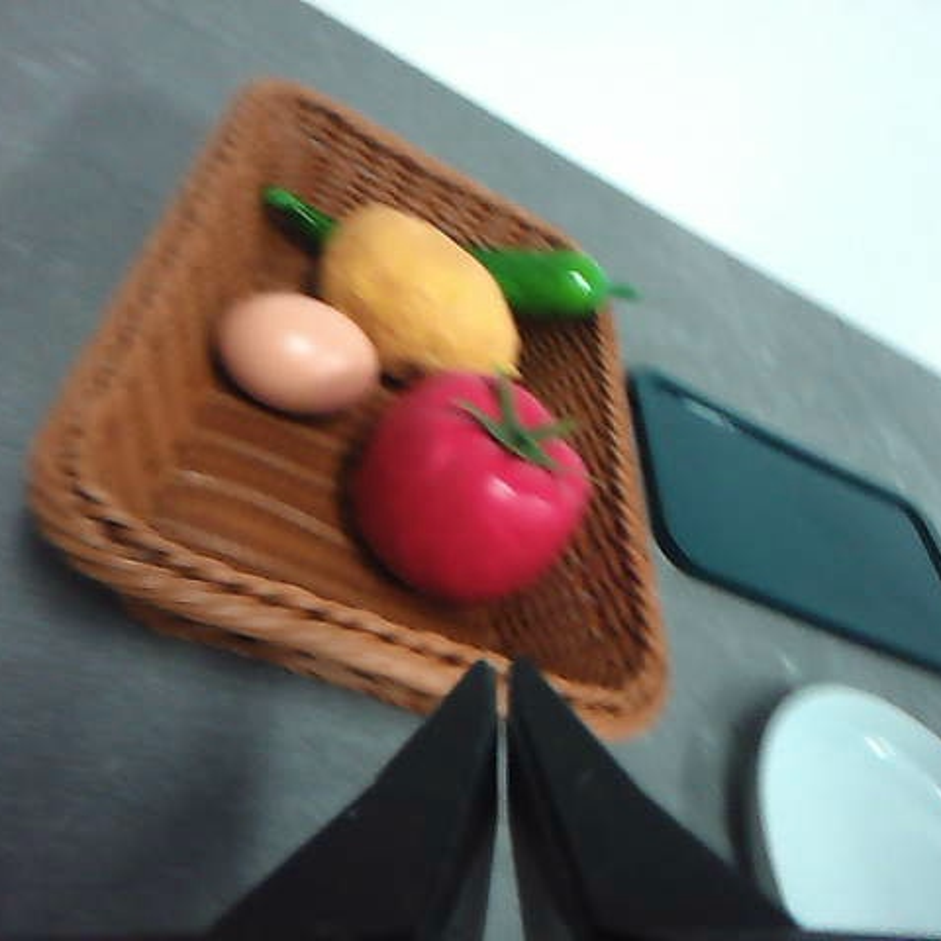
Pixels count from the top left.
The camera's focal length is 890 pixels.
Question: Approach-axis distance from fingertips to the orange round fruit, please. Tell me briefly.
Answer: Around 251 mm to go.

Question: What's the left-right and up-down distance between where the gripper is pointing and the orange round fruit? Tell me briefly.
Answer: About 35 mm to the left and 12 mm up.

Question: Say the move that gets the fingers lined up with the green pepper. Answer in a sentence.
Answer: I'd say 19 mm to the right and 10 mm up.

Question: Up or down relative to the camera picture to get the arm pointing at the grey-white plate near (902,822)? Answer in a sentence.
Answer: Shift down, then it points at the grey-white plate.

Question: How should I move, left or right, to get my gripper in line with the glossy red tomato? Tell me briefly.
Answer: Confirmed: left.

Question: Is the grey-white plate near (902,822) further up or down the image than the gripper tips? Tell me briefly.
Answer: The grey-white plate near (902,822) is further down in the image.

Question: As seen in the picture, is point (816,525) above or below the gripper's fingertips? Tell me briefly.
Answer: Point (816,525) appears above the gripper's fingertips in the picture.

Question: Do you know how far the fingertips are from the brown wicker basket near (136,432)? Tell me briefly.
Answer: 182 mm in a straight line.

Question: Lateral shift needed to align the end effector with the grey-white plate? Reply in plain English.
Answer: 180 mm to the right to line up with the grey-white plate.

